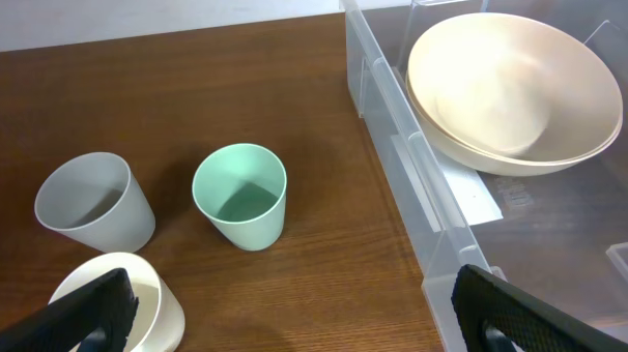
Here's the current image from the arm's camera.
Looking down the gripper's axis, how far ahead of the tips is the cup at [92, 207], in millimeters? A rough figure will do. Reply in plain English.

The gripper's remaining advance to be level with the cup at [92, 207] is 205 millimetres.

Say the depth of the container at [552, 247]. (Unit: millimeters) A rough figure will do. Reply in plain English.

Measured from the camera, the container at [552, 247] is 306 millimetres away.

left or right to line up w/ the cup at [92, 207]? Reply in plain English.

The side of the gripper that the cup at [92, 207] is on is the left.

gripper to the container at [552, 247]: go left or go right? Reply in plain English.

Relative to my fingers, the container at [552, 247] is on my right.

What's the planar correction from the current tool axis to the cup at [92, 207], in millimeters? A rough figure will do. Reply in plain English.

The sideways and vertical offset from the gripper's axis to the cup at [92, 207] is 200 millimetres left and 108 millimetres down.

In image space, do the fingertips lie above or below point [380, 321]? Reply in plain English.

In the picture, the fingertips are above point [380, 321].

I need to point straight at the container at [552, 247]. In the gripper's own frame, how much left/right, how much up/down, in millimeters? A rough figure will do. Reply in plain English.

The in-plane displacement from the gripper axis to the container at [552, 247] amounts to 236 millimetres right and 130 millimetres down.

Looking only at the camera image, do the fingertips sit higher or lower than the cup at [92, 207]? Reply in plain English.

In the camera image, the fingertips appear lower than the cup at [92, 207].

